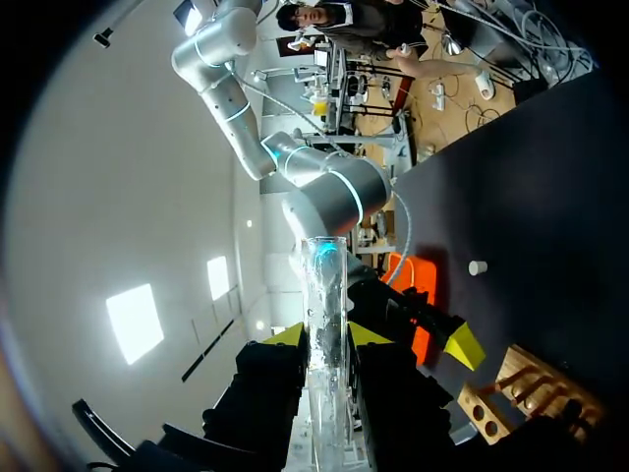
> Which object lies further away from the lens, the surface at (490,215) or the surface at (444,339)?
A: the surface at (490,215)
B: the surface at (444,339)
A: the surface at (490,215)
> Is the surface at (349,224) nearer to the camera than the surface at (242,173), or the other way round?
A: the surface at (242,173)
B: the surface at (349,224)
B: the surface at (349,224)
> What's the camera's distance to the surface at (249,79)?
A: 3575 mm
B: 1870 mm
A: 3575 mm
> Please report the distance between the lens and the surface at (373,279).
A: 284 mm
B: 74 mm
C: 558 mm
D: 145 mm
A: 284 mm
> Could you estimate how far the surface at (495,248) is from the camera?
A: 158 mm
B: 226 mm
B: 226 mm
> So how far is the surface at (242,173) from the surface at (495,248)?
A: 4470 mm
B: 782 mm
C: 1399 mm
D: 2500 mm
A: 4470 mm
